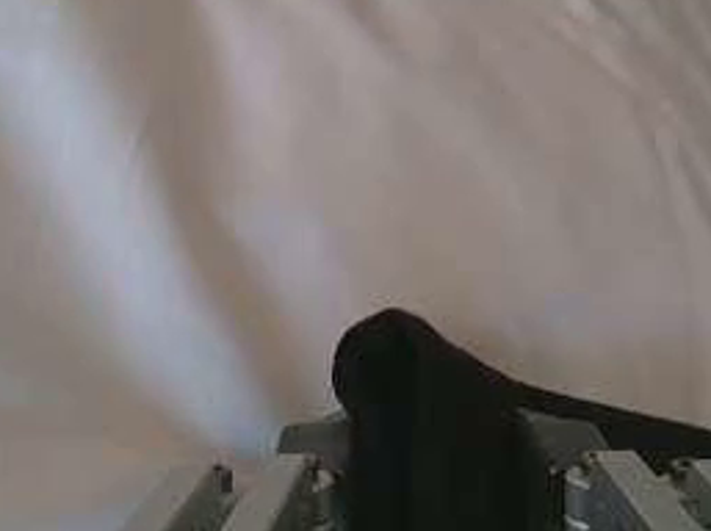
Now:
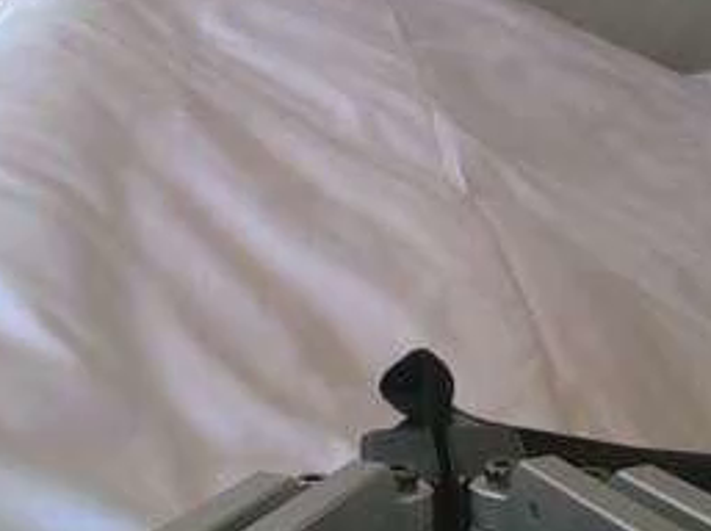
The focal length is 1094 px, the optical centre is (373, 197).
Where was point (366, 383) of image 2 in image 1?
out of view
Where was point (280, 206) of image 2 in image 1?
out of view
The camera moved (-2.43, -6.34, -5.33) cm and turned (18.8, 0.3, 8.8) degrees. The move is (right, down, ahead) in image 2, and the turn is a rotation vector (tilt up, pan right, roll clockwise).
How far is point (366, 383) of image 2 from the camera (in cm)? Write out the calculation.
In image 1: out of view, so can't triangulate
Depth ≈ 45.5 cm
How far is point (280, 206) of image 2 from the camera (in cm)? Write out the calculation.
In image 1: out of view, so can't triangulate
Depth ≈ 56.8 cm
